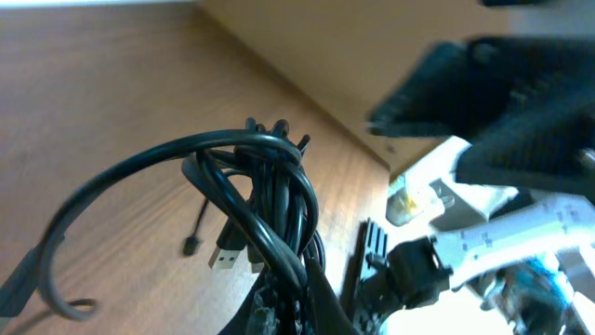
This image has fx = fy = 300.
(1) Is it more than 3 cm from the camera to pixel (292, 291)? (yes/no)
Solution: Yes
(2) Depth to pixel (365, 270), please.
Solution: Close to 54.3 cm.
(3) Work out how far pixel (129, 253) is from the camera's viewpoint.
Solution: It's 35.8 cm away.
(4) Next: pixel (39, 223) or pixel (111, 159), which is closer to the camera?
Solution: I'd say pixel (39, 223).
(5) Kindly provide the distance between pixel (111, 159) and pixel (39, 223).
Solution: ~12.3 cm
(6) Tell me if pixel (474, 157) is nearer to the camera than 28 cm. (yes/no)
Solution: Yes
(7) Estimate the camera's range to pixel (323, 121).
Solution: Roughly 90.7 cm from the viewpoint.
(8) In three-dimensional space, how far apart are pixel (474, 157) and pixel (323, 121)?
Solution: About 78.8 cm.
